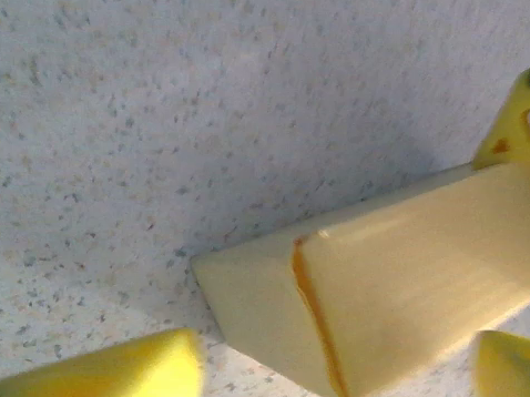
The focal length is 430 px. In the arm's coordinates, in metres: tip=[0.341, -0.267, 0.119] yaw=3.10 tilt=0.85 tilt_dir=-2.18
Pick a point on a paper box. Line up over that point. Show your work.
Paper box: at (417, 272)
Spot straight below the gripper: (327, 350)
Offset right in the image ~ 0.023 m
Offset up in the image ~ 0.018 m
Image right, in the arm's axes = (cos(yaw), sin(yaw)) = (cos(3.10), sin(3.10)) = (-0.999, 0.042)
Image up, in the arm's axes = (-sin(yaw), cos(yaw)) = (-0.042, -0.999)
Move = offset right * image right + offset up * image up = 0.023 * (-0.999, 0.042) + 0.018 * (-0.042, -0.999) = (-0.024, -0.017) m
Goal = tip + move = (0.341, -0.267) + (-0.024, -0.017) = (0.317, -0.284) m
Distance to move = sqrt((-0.024)**2 + (-0.017)**2) = 0.029 m
Lined up already (within 0.02 m)? 0.029 >= 0.02, so no
